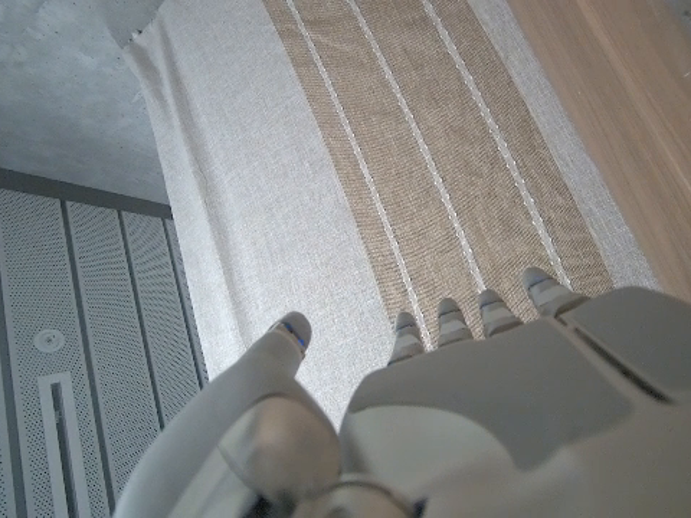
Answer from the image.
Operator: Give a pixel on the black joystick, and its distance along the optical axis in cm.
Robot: not in this picture
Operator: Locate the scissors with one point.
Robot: not in the image
